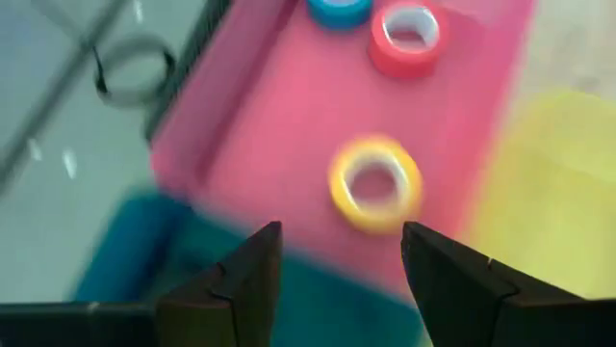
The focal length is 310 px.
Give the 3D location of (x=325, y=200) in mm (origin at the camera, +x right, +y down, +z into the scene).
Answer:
(11, 17, 227)

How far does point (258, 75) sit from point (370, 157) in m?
0.12

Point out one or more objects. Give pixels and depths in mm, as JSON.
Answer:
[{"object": "yellow tape roll", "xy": [375, 183], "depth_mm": 225}]

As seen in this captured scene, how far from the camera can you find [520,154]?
224 millimetres

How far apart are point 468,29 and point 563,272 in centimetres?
19.3

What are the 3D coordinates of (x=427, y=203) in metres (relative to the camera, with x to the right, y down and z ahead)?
(0.082, 0.019, 0.216)

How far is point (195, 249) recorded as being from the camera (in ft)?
0.74

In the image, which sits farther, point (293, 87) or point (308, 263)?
point (293, 87)

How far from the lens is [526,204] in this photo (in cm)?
21.6

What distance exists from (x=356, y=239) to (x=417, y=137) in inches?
3.52

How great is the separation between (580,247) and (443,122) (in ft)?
0.40

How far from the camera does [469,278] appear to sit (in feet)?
0.22

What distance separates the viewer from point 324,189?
0.750ft

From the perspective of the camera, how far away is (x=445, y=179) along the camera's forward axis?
0.22 m

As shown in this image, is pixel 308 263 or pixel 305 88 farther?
pixel 305 88

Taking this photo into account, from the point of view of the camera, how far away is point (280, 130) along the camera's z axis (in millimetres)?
243

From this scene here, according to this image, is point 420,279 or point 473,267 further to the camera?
point 420,279

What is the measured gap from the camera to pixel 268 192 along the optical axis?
0.23m
